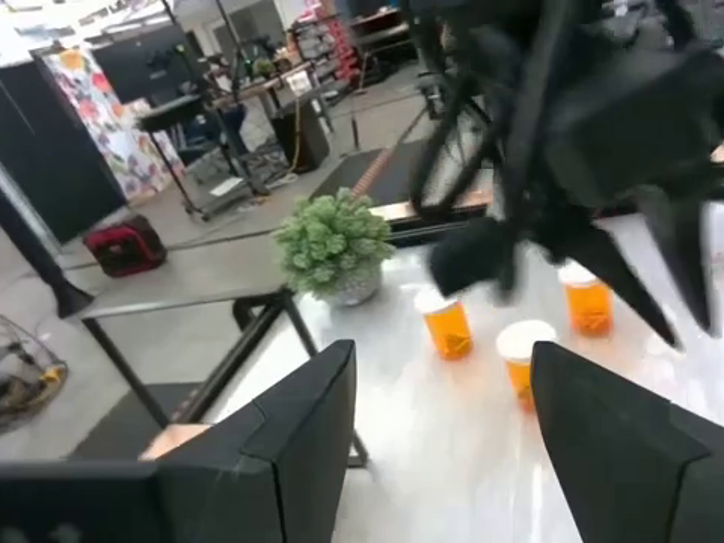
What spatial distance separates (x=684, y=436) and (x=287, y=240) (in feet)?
1.864

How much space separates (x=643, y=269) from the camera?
51.6cm

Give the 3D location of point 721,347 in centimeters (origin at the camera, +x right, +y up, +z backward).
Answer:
(31.2, -6.6, -39.6)

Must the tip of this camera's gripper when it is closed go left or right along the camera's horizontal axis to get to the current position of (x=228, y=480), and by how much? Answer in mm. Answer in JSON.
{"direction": "left", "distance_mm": 31}

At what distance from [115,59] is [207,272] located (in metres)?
1.843

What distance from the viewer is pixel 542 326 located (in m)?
0.390

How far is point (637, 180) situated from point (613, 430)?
13.0 centimetres

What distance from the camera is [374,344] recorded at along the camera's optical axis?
1.914 ft

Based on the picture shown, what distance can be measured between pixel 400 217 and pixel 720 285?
0.480 m

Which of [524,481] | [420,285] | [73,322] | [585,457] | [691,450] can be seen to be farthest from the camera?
[73,322]

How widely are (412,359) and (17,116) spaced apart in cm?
510.9

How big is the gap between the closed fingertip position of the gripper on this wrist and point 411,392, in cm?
39.9

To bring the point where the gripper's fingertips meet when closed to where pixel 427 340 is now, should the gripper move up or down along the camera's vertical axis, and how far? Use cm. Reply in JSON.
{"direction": "down", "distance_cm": 5.8}

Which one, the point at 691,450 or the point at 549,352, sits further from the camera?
the point at 549,352

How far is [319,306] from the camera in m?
0.702

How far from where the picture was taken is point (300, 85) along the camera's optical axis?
4519mm

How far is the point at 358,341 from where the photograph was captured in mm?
598

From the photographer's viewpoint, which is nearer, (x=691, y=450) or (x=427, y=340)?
(x=691, y=450)

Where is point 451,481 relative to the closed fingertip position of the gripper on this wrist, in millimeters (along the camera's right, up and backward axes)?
(55, -153, -286)

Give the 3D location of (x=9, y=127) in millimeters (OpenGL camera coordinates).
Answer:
(-2985, 1226, -4388)

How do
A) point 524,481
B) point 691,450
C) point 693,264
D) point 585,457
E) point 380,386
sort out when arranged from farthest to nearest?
1. point 380,386
2. point 524,481
3. point 693,264
4. point 585,457
5. point 691,450

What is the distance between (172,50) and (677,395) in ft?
14.461

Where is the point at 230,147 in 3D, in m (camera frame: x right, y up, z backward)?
(-1.180, 1.124, -4.525)

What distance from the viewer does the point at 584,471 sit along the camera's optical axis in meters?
0.078

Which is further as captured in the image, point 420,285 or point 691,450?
point 420,285

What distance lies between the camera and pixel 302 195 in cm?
409.3

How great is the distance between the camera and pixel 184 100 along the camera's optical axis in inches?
160.30
